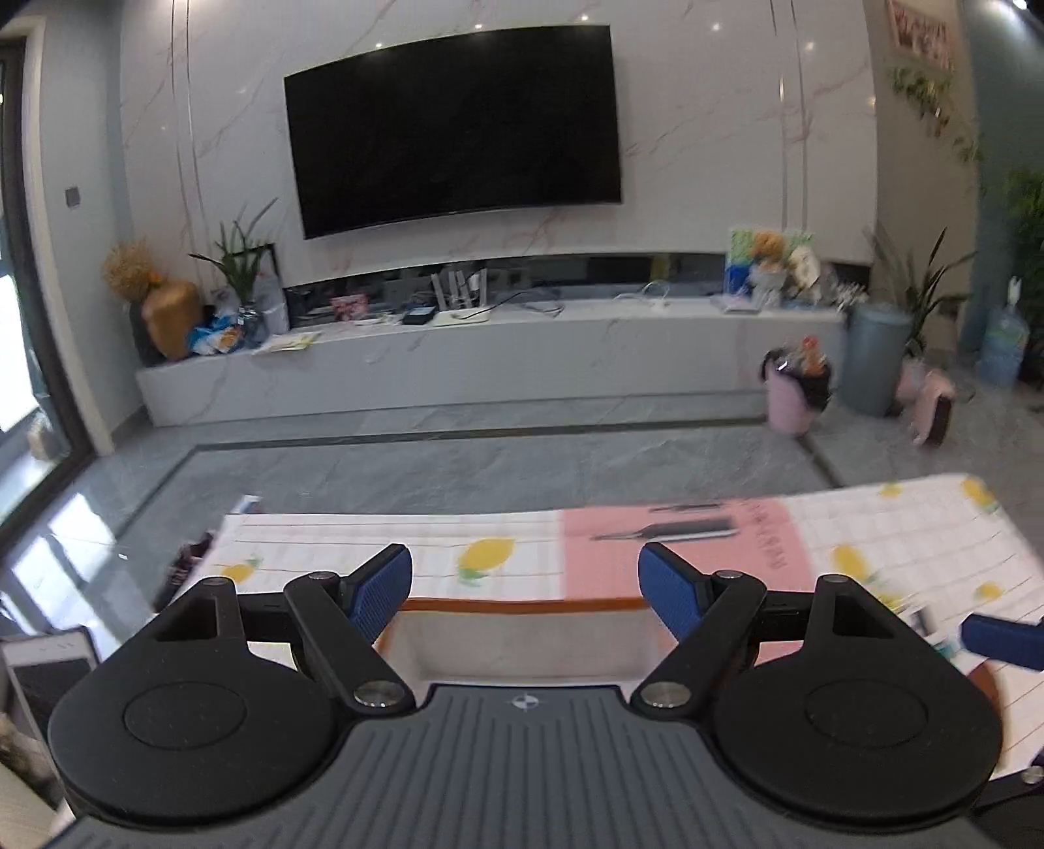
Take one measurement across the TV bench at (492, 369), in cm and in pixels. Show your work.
Actual size ≈ 29.5 cm
Opposite edges: (489, 320), (494, 402)
Apparent size = sqrt((494 - 489)^2 + (402 - 320)^2) = 82 px
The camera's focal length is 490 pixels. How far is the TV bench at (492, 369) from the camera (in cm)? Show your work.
Distance from the camera = focal length * actual size / apparent size = 490 * 29.5 / 82 = 176.3 cm
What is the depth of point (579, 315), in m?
1.616
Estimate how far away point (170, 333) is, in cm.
166.9
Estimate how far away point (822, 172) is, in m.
1.435
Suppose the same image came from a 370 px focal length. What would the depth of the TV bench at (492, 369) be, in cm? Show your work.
Distance from the camera = focal length * actual size / apparent size = 370 * 29.5 / 82 = 133.1 cm
